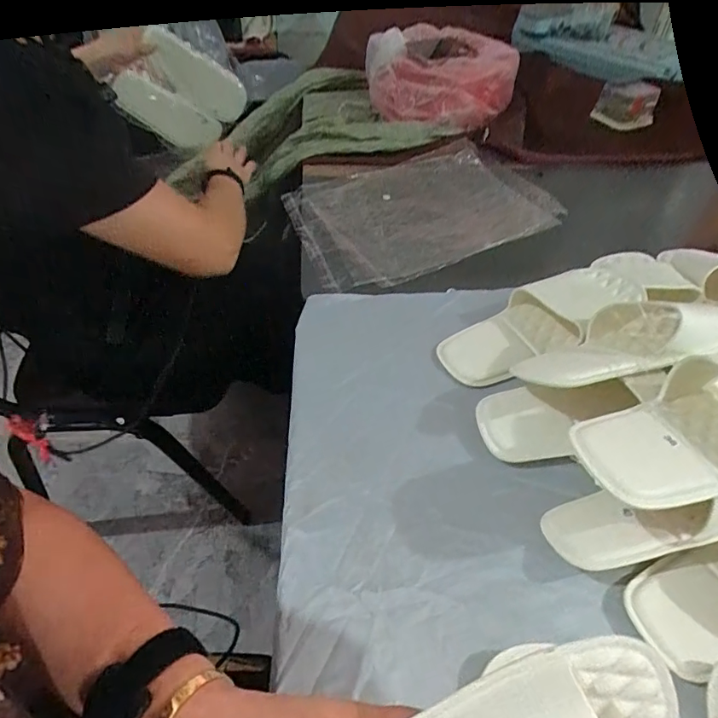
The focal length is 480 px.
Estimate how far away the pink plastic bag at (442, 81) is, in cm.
105.5
